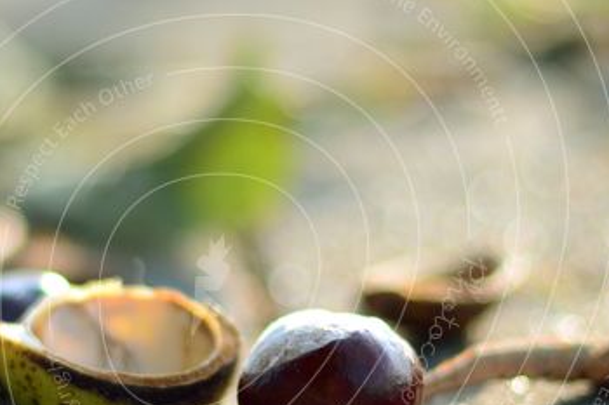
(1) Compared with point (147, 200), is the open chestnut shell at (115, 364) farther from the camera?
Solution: No
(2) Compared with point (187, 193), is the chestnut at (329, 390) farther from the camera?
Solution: No
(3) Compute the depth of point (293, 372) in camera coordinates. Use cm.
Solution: 38.2cm
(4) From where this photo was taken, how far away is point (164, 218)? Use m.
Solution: 0.549m
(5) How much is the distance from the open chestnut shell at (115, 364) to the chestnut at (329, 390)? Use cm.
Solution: 5.6cm
